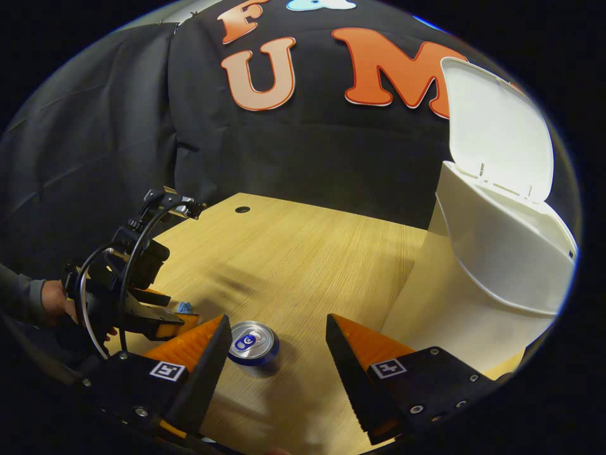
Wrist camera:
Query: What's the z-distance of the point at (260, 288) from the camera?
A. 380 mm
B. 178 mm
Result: A.
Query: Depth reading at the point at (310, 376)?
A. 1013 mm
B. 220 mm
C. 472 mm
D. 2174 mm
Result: B.
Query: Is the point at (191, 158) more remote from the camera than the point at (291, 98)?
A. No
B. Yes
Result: B.
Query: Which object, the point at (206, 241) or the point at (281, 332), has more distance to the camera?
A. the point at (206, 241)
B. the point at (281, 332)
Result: A.
